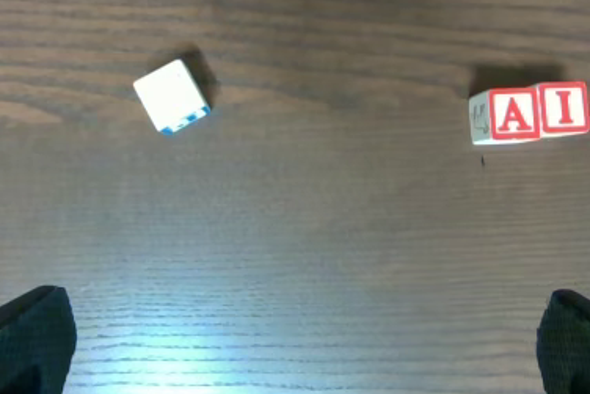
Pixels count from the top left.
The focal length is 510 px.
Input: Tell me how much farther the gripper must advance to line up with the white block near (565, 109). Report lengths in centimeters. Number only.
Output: 20.0
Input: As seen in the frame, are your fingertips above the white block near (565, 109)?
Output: no
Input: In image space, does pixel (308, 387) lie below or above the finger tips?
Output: below
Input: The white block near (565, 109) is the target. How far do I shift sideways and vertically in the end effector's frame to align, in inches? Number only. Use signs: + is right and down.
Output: (6.0, 1.7)
